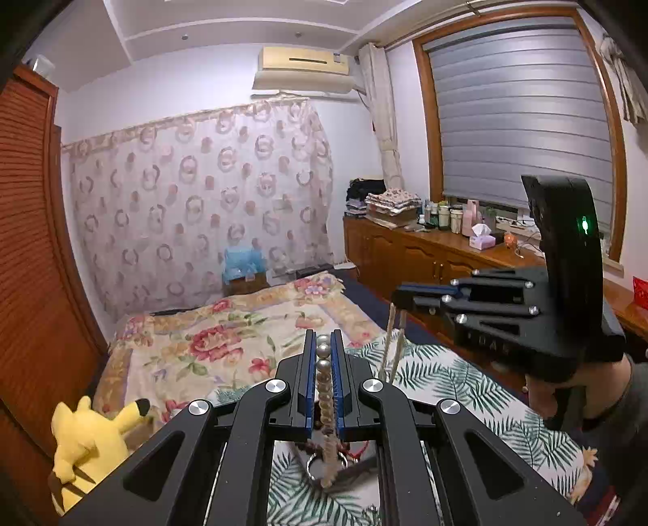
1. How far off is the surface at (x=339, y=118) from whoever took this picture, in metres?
approx. 1.99 metres
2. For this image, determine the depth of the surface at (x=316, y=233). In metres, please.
approx. 2.23 metres
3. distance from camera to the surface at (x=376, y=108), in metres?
approx. 1.82 metres
